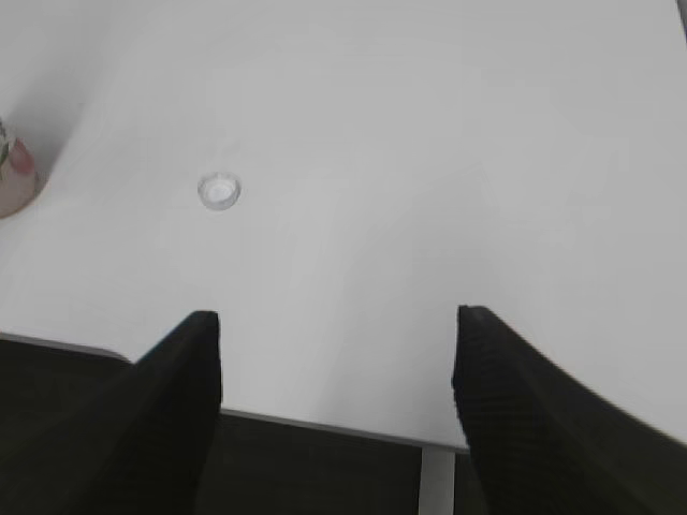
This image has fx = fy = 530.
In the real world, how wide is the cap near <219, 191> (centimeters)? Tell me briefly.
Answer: The cap near <219, 191> measures 3.1 cm across.
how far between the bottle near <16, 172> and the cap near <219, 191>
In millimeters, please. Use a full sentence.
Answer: The vector from the bottle near <16, 172> to the cap near <219, 191> has a length of 135 mm.
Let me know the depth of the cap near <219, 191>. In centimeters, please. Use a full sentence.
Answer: The cap near <219, 191> lies at roughly 39.9 cm from the camera.
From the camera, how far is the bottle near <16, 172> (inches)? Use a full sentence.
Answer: The distance from the camera to the bottle near <16, 172> is 14.4 in.
